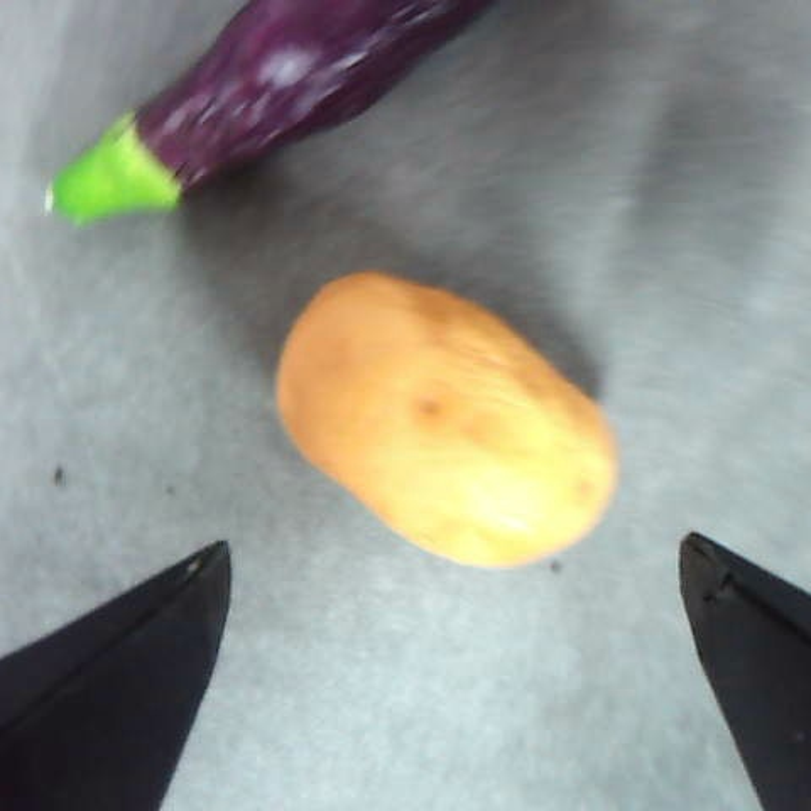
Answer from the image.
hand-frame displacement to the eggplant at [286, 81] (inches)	2 to the left; 3 up; 3 forward
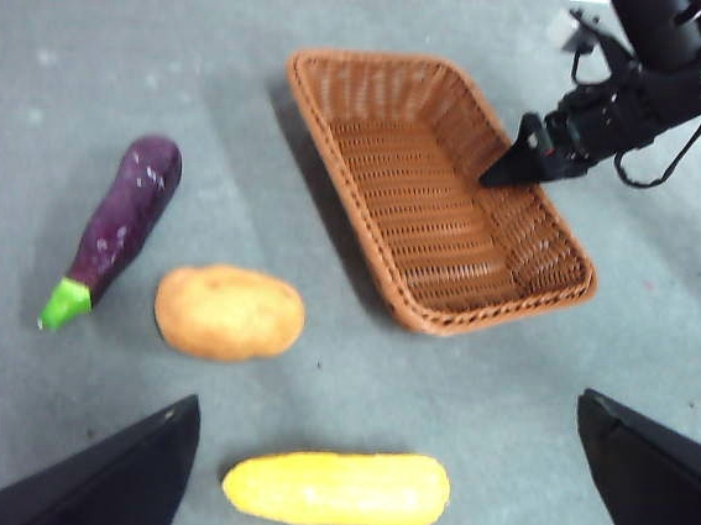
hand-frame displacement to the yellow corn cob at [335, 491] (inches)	1 to the left; 6 down; 6 forward
